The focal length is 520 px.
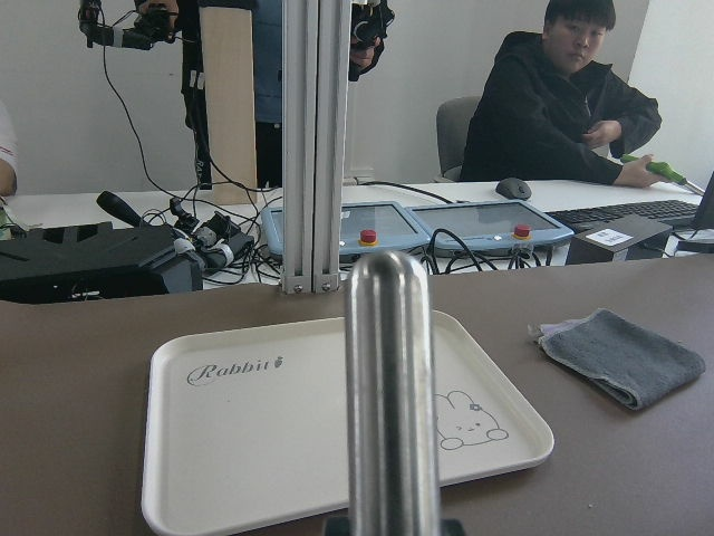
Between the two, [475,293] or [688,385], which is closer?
[688,385]

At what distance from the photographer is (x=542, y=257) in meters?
0.991

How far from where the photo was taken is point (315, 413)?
0.430 meters

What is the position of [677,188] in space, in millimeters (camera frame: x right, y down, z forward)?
(931, -241, 1505)

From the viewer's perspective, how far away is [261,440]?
400 millimetres

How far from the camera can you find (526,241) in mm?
976

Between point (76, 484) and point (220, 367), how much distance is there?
0.150 meters

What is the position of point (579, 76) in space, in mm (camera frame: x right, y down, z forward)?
(655, -574, 1530)

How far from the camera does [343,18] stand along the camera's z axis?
1.586 ft

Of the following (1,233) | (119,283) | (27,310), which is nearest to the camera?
(27,310)

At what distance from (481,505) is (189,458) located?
0.212m

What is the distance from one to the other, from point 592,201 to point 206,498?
124.4 cm

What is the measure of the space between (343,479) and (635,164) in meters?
1.418

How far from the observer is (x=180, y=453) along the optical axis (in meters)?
0.384

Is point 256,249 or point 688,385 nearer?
point 688,385

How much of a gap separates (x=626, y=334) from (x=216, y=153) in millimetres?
870

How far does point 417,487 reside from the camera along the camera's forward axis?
0.095 metres

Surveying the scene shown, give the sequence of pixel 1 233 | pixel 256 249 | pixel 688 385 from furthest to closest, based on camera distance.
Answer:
pixel 256 249 → pixel 1 233 → pixel 688 385

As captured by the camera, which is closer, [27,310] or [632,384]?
[632,384]

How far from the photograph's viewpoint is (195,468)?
0.373m

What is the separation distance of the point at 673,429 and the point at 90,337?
1.762ft

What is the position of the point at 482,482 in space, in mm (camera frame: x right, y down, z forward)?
(91, 154, 378)

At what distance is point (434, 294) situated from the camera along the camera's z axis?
2.055 ft
